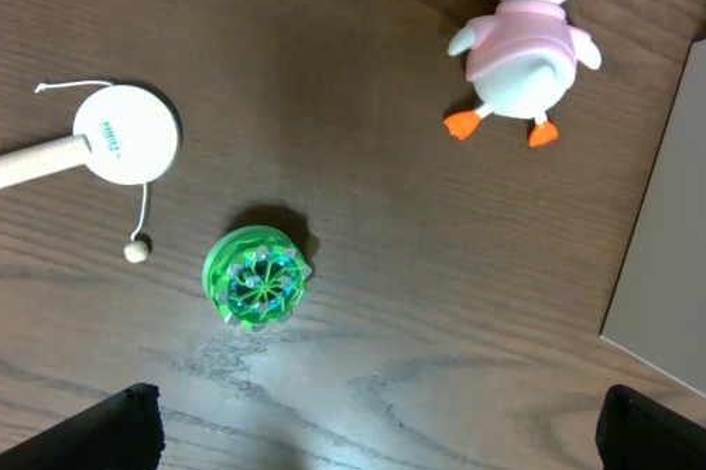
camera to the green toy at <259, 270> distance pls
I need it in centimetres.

22.8

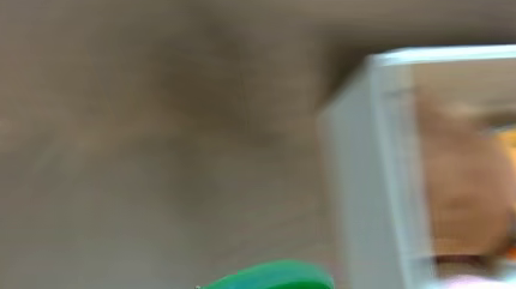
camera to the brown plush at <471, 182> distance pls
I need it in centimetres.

21.5

